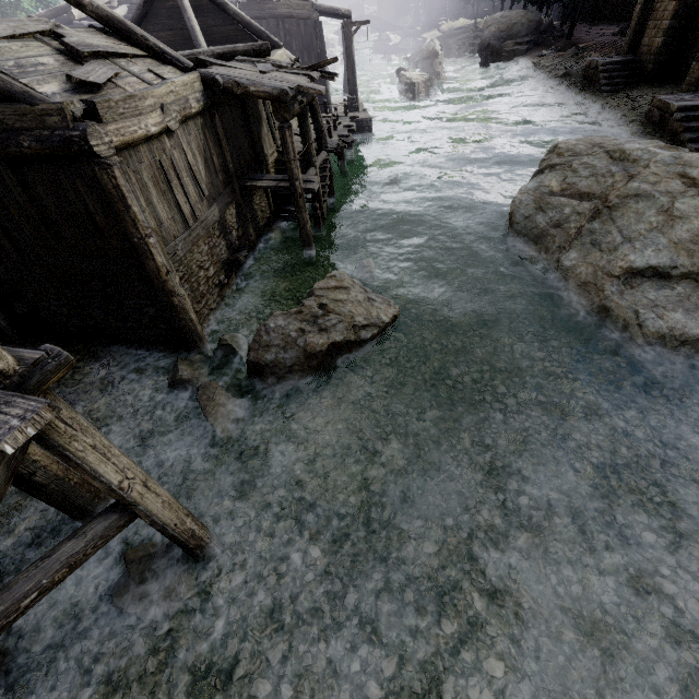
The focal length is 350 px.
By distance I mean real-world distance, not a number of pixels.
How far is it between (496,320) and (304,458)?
6718mm

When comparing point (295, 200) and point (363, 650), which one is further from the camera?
point (295, 200)

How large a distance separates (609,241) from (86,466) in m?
12.1

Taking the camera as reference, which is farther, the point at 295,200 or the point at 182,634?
the point at 295,200

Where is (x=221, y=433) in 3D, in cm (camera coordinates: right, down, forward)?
(-280, 182, 762)

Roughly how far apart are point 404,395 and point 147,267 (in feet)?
21.5

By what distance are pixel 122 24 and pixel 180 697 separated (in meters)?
14.0

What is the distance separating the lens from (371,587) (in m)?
5.70

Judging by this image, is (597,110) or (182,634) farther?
(597,110)

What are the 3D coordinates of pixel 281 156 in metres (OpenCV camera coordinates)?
(-2.94, -8.30, 15.05)

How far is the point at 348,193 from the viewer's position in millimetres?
17672

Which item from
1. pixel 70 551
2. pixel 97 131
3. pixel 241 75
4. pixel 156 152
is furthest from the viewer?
pixel 241 75

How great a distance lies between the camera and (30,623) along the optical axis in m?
5.48

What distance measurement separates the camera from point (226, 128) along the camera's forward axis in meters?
11.0

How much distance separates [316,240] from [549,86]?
2831cm

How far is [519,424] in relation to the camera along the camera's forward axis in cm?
765

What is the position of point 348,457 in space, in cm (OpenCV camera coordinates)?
(-1, 227, 738)

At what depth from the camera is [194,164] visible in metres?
9.32

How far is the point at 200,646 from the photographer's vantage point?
525 centimetres

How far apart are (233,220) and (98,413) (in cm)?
694

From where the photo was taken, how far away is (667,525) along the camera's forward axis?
19.5 ft

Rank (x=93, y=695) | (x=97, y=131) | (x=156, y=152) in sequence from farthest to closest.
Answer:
1. (x=156, y=152)
2. (x=97, y=131)
3. (x=93, y=695)

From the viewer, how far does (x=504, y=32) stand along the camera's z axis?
141 ft
